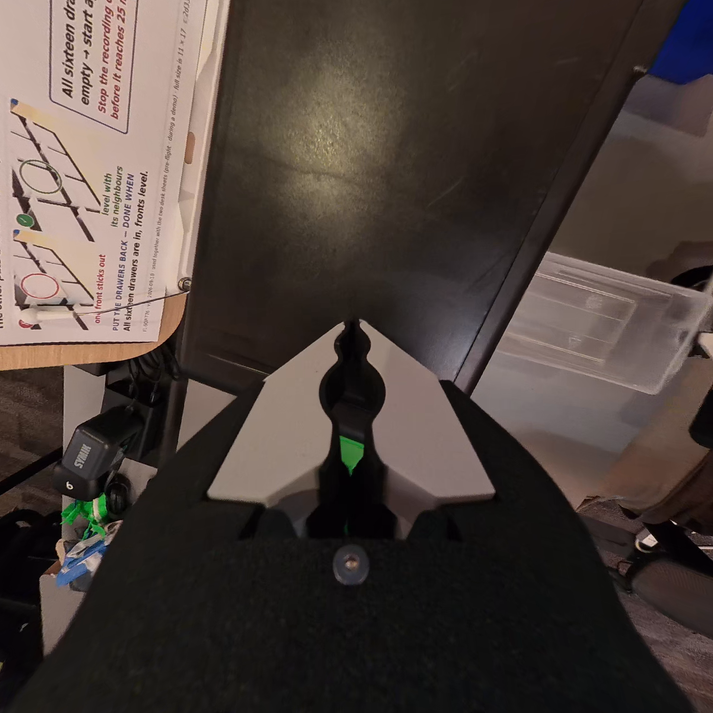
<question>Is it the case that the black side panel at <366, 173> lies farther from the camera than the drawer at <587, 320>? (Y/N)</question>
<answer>N</answer>
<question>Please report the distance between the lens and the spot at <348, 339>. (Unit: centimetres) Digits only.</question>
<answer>13.7</answer>
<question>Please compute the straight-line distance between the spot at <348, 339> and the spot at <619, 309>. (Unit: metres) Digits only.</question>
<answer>0.172</answer>
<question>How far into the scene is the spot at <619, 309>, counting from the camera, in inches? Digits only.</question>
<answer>7.2</answer>
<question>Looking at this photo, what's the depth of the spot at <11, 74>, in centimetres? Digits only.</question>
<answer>14.6</answer>
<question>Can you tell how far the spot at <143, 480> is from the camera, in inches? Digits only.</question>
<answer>19.0</answer>
